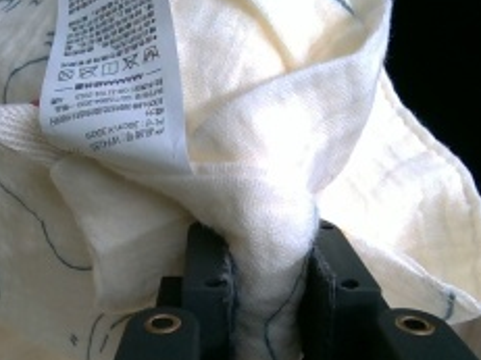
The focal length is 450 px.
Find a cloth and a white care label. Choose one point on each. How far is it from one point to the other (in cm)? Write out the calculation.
Cloth: pixel (196, 171), depth ≈ 9.4 cm
White care label: pixel (111, 69), depth ≈ 11.0 cm
Offset across the image ≈ 3.5 cm
Depth offset = 11.0 − 9.4 = 1.6 cm
Distance = √(offset across the image² + depth offset²) = √(3.5² + 1.6²) = 3.8 cm
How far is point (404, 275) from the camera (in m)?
0.12
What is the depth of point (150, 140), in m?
0.09
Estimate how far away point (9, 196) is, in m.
0.12
